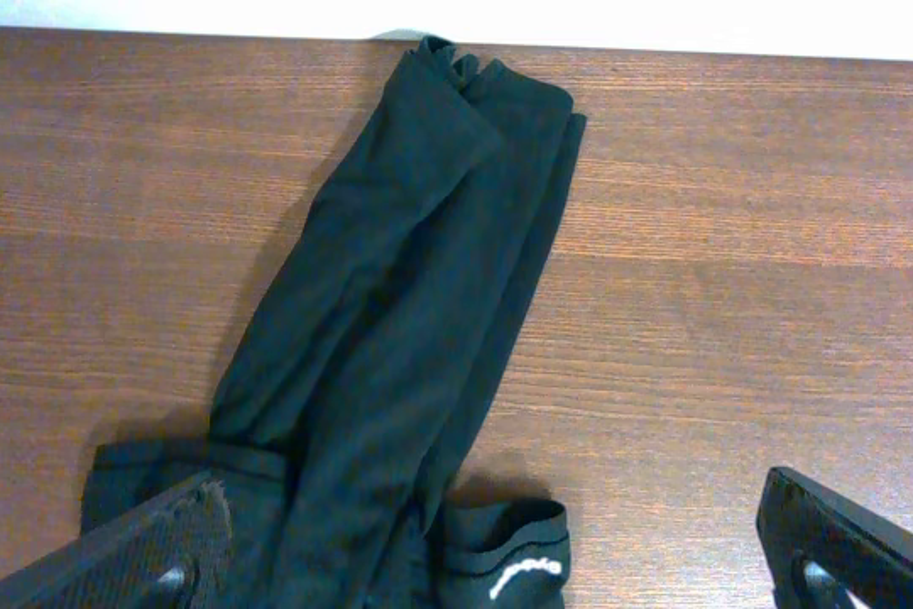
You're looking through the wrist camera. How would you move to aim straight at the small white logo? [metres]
Right 0.030m; down 0.208m
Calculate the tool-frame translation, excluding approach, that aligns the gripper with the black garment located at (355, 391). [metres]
Left 0.085m; down 0.119m
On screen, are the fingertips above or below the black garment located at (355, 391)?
Below
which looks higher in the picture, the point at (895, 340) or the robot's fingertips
The point at (895, 340)
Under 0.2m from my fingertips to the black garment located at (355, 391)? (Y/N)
N
